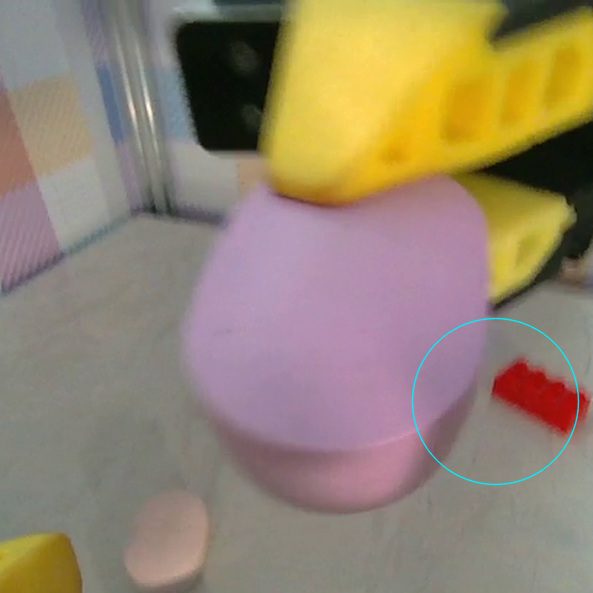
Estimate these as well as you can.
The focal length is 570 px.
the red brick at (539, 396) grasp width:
0.03 m.
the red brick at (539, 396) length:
0.07 m.
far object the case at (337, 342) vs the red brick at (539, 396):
The red brick.
